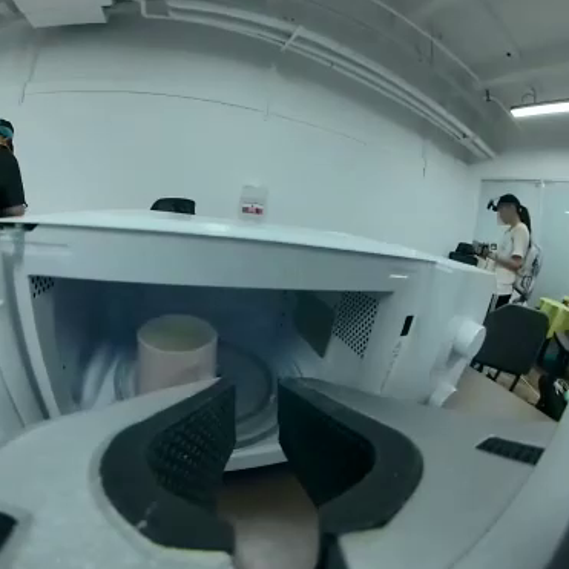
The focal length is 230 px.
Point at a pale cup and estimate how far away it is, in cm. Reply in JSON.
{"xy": [177, 351], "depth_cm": 19.0}
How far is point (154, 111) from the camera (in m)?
1.88
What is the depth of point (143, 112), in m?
1.86
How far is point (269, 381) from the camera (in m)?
0.30
